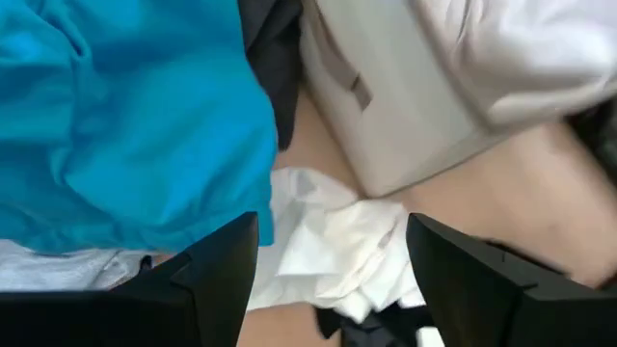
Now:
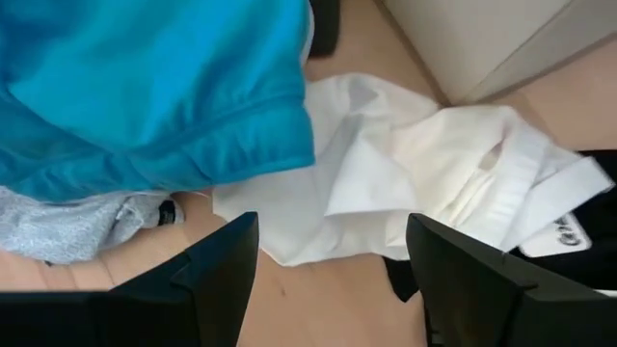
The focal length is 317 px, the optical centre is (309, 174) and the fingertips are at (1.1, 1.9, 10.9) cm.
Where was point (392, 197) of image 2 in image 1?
[321, 264]
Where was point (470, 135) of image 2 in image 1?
[375, 222]
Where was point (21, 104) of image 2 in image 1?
[68, 187]
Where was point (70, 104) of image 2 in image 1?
[107, 192]
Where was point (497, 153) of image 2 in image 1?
[390, 237]
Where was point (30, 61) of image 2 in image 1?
[83, 157]
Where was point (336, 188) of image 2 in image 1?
[285, 255]
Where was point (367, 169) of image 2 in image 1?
[307, 243]
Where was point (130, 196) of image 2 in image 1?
[119, 251]
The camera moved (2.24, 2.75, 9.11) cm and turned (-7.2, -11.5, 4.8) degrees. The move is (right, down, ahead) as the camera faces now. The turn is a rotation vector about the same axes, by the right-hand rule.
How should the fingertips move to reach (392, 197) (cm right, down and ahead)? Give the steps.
In image 1: (321, 264)
Lens distortion: small
Corrected for the turn = (321, 264) rotated by (7.2, 11.5, -4.8) degrees = (391, 220)
Parallax in y = 220 - 197 = 23 px
Pixels from centre = 220 - 174 = 46 px
Depth = (focal length * move down - pixels from centre * move ahead) / parallax = (317 * 2.75 - 46 * 9.11) / 23 = (871.75 - 419.06) / 23 = 452.69 / 23 = 19.7 cm
Right of the camera = (x - centre x) * depth / focal length = (392 - 309) * 19.7 / 317 = 5.2 cm
Down from the camera = (y - centre y) * depth / focal length = (197 - 174) * 19.7 / 317 = 1.4 cm
From the fingertips = (right, down, depth) - fingertips = (5.2, 1.4, 19.7) - (1.1, 1.9, 10.9) = (4.1, -0.5, 8.8) cm
If I closed now, would that point be between the fingertips? no
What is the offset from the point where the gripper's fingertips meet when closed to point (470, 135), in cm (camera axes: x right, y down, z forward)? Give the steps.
In image 1: (375, 222)
Lens distortion: small
Corrected for the turn = (375, 222) rotated by (7.2, 11.5, -4.8) degrees = (447, 175)
Parallax in y = 175 - 135 = 40 px
Pixels from centre = 175 - 174 = 1 px
Depth = (focal length * move down - pixels from centre * move ahead) / parallax = (317 * 2.75 - 1 * 9.11) / 40 = (871.75 - 9.11) / 40 = 862.64 / 40 = 21.6 cm
Right of the camera = (x - centre x) * depth / focal length = (470 - 309) * 21.6 / 317 = 11.0 cm
Down from the camera = (y - centre y) * depth / focal length = (135 - 174) * 21.6 / 317 = -2.7 cm
From the fingertips = (right, down, depth) - fingertips = (11.0, -2.7, 21.6) - (1.1, 1.9, 10.9) = (9.9, -4.6, 10.7) cm
If I closed now, would that point be between the fingertips? no
